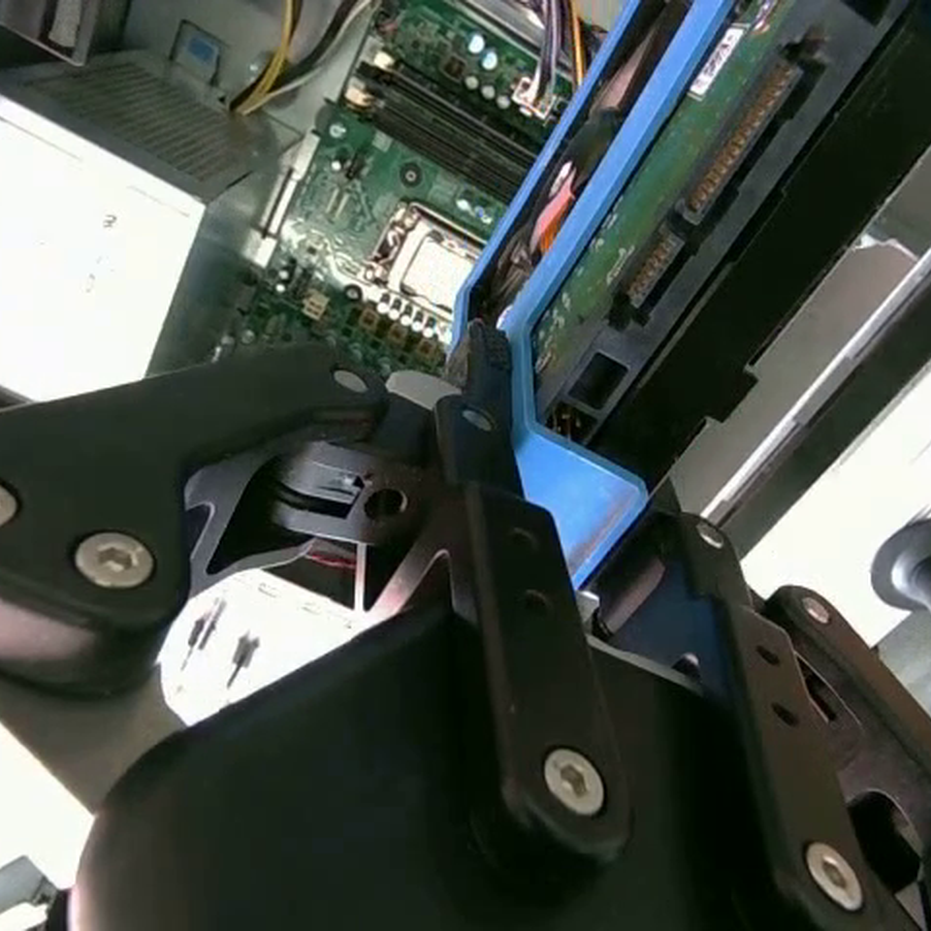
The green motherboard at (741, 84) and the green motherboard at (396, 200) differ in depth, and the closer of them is the green motherboard at (741, 84).
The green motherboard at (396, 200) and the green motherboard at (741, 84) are 32 cm apart.
